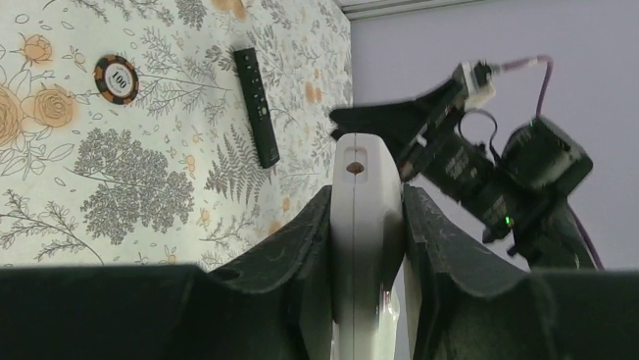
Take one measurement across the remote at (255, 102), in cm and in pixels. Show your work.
Real span ≈ 15.0 cm
Endpoints: (243, 50), (271, 166)
Apparent span = sqrt((271 - 243)^2 + (166 - 50)^2) = 119 px
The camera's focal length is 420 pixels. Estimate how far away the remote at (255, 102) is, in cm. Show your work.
Distance from the camera = focal length * real span / apparent span = 420 * 15.0 / 119 = 52.9 cm
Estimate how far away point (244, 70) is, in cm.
50.9
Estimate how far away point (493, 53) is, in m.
0.93
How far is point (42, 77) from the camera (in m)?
0.28
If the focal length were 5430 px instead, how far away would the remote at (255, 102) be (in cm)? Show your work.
Distance from the camera = focal length * real span / apparent span = 5430 * 15.0 / 119 = 684.5 cm
